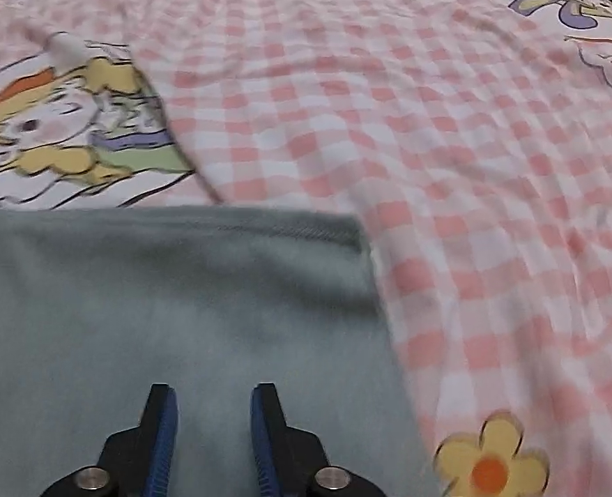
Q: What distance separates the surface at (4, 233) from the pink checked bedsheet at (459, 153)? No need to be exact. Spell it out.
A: twenty-seven centimetres
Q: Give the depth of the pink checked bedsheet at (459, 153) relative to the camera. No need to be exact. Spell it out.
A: twenty-six centimetres
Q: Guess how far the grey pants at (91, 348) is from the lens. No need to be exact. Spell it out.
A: fifteen centimetres
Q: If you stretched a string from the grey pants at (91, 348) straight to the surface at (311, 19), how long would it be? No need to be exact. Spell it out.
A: thirty-five centimetres
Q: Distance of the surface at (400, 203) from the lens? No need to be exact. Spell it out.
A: twenty-one centimetres
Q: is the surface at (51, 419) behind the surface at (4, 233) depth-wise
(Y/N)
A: N
